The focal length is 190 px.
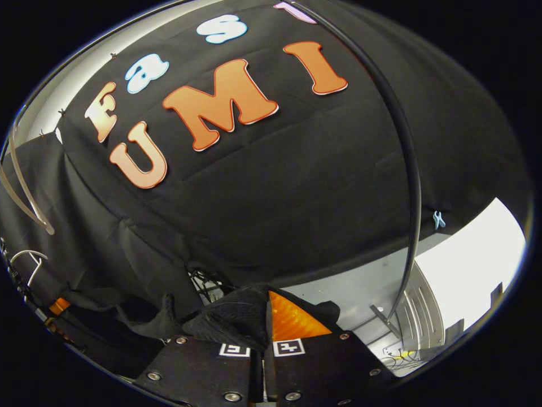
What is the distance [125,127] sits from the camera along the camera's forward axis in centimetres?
57.8

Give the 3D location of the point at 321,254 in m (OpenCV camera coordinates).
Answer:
(0.306, 0.339, 1.014)

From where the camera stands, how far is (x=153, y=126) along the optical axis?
23.77 inches

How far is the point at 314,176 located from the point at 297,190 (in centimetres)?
10.4

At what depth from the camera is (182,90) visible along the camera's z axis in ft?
1.741

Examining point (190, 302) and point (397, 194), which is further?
point (190, 302)

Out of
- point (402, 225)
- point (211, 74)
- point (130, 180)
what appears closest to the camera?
point (211, 74)

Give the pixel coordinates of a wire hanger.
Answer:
(38, 262)

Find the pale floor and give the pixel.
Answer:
[470,265]

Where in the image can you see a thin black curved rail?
(411, 169)

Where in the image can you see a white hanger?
(27, 192)

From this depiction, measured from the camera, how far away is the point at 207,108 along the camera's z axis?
59.0 centimetres

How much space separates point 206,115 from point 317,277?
47.28 inches

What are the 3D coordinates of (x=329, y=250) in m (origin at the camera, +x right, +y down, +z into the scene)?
(0.352, 0.308, 0.996)

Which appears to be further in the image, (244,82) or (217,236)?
(217,236)

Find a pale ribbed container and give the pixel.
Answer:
[422,322]

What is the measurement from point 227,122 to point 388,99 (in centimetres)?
61.9

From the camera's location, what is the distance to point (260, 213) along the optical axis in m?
0.857

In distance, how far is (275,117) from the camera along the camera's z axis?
63.0 cm

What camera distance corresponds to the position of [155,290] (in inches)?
31.74

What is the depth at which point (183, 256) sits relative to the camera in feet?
3.346

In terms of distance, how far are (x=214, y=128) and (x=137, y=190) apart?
1.911 feet
